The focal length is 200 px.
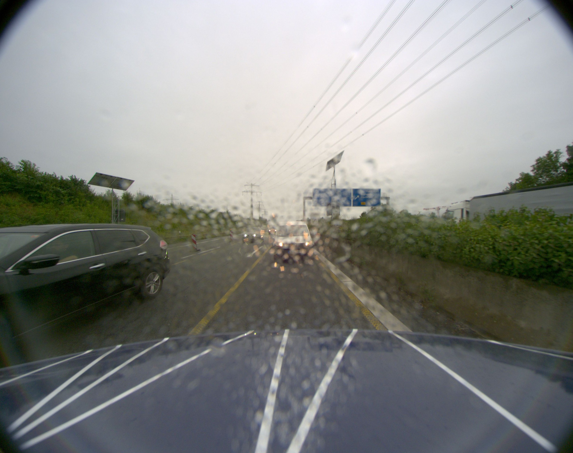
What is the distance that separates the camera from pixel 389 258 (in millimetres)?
5342

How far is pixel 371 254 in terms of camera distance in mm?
6544

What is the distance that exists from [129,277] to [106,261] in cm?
47

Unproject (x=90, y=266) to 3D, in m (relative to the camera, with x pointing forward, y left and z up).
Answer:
(3.23, 3.16, -0.60)

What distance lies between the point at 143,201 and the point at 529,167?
55257 millimetres

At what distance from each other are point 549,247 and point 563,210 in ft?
48.5

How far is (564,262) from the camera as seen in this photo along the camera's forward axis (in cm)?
209

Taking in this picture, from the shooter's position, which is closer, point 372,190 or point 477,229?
point 477,229

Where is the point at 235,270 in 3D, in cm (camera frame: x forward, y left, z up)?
(788, 204, -163)

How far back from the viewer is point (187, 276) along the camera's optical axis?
7041 millimetres

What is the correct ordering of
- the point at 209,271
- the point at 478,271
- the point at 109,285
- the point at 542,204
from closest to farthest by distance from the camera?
the point at 478,271 < the point at 109,285 < the point at 209,271 < the point at 542,204

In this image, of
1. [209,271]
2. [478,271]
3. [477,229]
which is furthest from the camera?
[209,271]

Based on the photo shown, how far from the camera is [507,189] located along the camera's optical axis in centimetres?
3375

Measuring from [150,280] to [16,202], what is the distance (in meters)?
19.0

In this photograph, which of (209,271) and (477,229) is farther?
(209,271)

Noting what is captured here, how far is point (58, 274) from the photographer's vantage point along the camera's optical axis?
262 centimetres

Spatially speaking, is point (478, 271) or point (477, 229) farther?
point (477, 229)

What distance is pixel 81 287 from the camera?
114 inches

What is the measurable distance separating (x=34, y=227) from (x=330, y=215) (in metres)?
22.1

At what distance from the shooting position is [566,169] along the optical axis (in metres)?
23.7

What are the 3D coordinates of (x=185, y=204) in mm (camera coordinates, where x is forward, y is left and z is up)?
(49717, 25328, 6059)

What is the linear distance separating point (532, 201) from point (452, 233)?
1446cm

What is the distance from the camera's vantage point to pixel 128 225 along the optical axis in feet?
75.2
